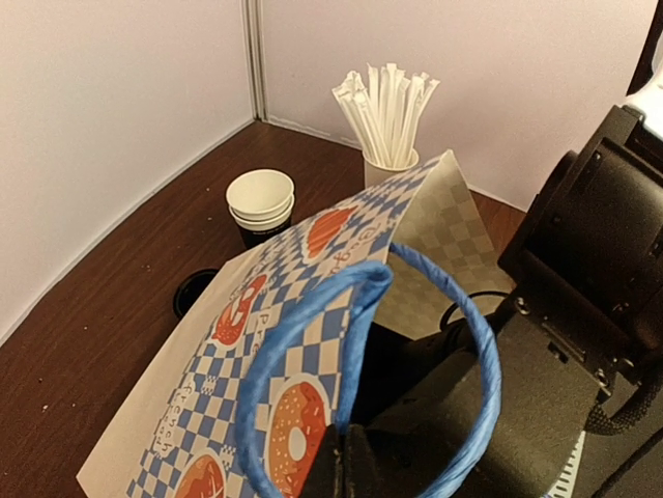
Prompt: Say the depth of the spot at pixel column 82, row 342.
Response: 16.1 in

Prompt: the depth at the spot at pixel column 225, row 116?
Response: 29.7 in

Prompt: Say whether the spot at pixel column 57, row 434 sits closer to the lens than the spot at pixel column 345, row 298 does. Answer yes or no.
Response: no

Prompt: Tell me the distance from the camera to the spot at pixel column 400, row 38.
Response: 22.4 in

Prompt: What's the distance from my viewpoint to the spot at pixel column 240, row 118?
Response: 31.6 in

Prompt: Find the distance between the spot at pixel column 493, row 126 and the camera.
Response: 23.6 in

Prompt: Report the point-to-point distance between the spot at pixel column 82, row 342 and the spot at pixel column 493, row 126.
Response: 31.6 in

